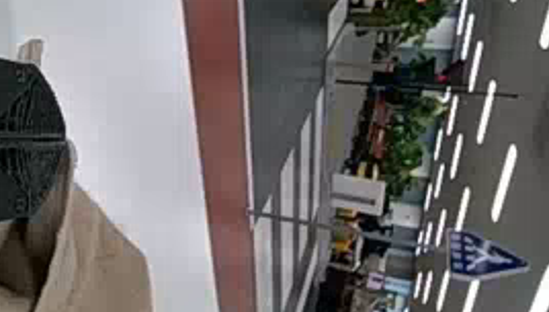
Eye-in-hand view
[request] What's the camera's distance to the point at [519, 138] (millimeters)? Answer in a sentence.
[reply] The range from the camera to the point at [519, 138] is 6602 millimeters.
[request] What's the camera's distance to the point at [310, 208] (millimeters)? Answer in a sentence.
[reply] The range from the camera to the point at [310, 208] is 7179 millimeters.
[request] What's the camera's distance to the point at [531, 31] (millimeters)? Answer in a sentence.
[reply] The range from the camera to the point at [531, 31] is 6649 millimeters.
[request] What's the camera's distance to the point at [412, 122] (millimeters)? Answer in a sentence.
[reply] The range from the camera to the point at [412, 122] is 13596 millimeters.
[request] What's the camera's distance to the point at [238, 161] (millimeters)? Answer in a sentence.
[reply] The range from the camera to the point at [238, 161] is 3467 millimeters.
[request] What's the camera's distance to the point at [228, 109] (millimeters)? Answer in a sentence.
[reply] The range from the camera to the point at [228, 109] is 3080 millimeters.
